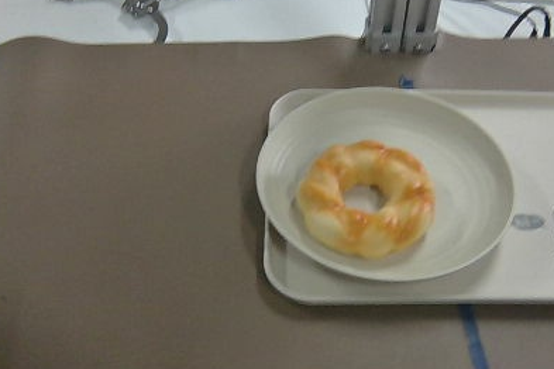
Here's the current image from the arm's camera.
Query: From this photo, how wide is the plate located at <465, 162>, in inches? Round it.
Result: I'd estimate 8 in.
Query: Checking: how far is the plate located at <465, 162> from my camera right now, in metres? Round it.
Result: About 0.54 m from the camera.
